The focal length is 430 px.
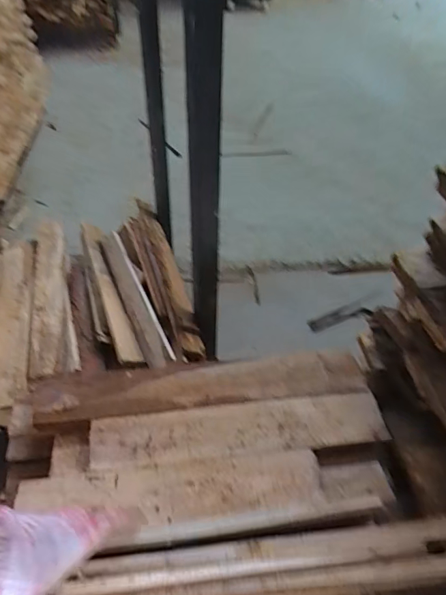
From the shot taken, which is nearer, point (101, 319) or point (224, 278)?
point (101, 319)

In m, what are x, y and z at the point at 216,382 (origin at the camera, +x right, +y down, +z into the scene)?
(-0.009, 0.117, 0.598)

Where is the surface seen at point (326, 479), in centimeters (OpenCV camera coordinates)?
(12.6, 22.2, 53.0)

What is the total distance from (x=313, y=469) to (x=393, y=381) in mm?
203

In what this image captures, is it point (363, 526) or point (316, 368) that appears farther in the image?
point (316, 368)

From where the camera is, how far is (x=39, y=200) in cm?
198.1

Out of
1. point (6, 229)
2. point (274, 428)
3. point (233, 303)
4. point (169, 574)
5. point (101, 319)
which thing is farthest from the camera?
point (6, 229)

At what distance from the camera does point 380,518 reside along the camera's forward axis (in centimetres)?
41.3

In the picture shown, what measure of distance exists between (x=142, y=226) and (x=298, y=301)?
0.627 meters

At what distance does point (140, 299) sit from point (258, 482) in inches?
28.81

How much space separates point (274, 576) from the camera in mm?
381

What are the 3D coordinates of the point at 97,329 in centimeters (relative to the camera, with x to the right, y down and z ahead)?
(-31.4, 8.1, 108.9)

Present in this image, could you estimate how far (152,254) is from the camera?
1198 mm

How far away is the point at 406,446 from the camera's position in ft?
1.796

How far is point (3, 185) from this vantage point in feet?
5.804

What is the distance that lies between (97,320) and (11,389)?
0.269 m

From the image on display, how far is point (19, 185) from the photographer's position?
6.484 ft

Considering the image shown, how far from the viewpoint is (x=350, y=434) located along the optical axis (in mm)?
552

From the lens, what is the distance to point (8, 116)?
6.183 ft

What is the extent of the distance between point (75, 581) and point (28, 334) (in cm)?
75.4

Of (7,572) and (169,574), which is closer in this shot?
(7,572)

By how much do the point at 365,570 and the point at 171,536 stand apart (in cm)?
17.6

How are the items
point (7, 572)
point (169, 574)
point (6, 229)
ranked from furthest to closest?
point (6, 229)
point (169, 574)
point (7, 572)
